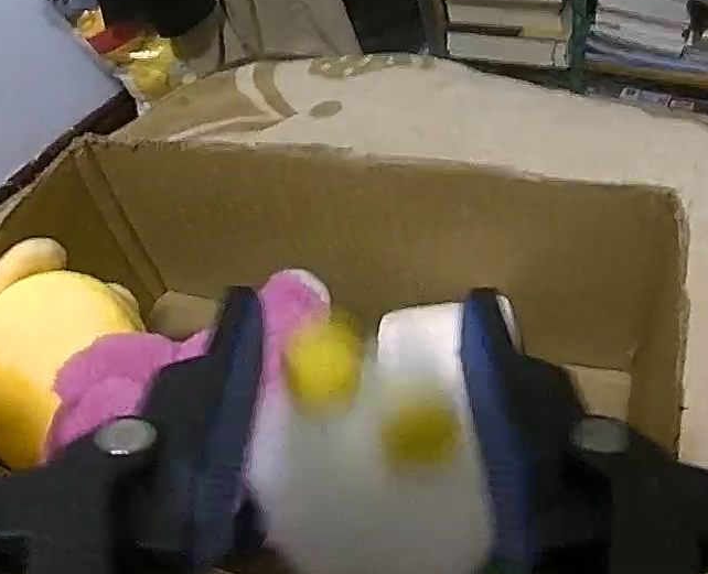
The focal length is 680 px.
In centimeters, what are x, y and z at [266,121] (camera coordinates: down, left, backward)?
(-12.3, 6.6, -49.6)

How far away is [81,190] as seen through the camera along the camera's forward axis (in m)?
0.28

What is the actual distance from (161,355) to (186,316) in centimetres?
13.1

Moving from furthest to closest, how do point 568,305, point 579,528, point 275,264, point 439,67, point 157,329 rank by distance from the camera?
point 439,67
point 157,329
point 275,264
point 568,305
point 579,528

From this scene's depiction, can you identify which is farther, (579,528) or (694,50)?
(694,50)

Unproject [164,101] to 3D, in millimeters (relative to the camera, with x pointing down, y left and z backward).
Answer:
(-161, 171, -577)

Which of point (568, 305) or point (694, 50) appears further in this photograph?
point (694, 50)

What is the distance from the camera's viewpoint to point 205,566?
0.08m

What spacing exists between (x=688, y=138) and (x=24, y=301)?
374 millimetres

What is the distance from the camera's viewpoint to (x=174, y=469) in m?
0.08

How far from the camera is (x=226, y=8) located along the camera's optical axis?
1.05 m

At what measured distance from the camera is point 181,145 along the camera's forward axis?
10.16 inches

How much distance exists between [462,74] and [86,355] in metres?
0.38

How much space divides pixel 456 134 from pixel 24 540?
397mm

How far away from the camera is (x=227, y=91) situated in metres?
0.56

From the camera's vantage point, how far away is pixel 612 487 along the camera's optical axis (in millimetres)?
74

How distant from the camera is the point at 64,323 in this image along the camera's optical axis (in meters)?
0.23

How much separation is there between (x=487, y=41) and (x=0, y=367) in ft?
3.22

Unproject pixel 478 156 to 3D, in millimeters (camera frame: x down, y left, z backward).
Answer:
(-79, -77, -410)

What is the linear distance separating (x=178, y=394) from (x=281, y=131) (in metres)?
0.40

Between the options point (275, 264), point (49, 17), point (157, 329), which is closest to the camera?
point (275, 264)

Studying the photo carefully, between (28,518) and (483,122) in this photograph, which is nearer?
(28,518)

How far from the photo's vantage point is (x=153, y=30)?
1.03m
